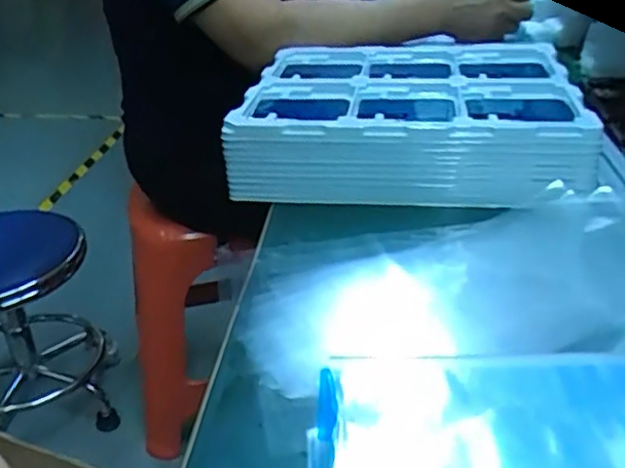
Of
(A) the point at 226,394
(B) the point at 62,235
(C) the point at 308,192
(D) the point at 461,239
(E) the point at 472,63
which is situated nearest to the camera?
(A) the point at 226,394

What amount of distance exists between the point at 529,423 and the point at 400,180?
0.991 ft

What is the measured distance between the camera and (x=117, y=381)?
1.450m

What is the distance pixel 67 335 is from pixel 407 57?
3.424ft

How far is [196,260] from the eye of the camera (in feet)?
3.571

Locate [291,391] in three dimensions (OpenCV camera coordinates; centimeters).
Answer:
(-1.2, 8.9, 37.2)

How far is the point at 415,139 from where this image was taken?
0.546 meters

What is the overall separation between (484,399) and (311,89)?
43.8 centimetres

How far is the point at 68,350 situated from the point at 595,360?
1303 millimetres

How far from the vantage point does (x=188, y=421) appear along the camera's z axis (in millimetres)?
1180

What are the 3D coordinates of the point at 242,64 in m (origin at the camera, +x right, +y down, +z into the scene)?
(-0.095, -0.229, 0.891)

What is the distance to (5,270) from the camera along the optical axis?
48.25 inches

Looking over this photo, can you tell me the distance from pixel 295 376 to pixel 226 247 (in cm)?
79.0

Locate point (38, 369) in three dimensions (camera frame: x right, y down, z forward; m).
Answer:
(-0.545, 0.271, 1.317)

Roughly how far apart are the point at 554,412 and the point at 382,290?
17.3 cm

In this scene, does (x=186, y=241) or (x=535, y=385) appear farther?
(x=186, y=241)

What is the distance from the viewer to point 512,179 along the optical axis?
0.554 meters

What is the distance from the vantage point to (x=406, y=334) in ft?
1.440

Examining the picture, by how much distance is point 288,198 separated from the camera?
59.2 centimetres

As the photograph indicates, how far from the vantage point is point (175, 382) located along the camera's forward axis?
119.5cm

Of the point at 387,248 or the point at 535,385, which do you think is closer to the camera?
the point at 535,385

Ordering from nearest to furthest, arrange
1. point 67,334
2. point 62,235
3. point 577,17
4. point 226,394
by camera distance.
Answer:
point 226,394 → point 577,17 → point 62,235 → point 67,334
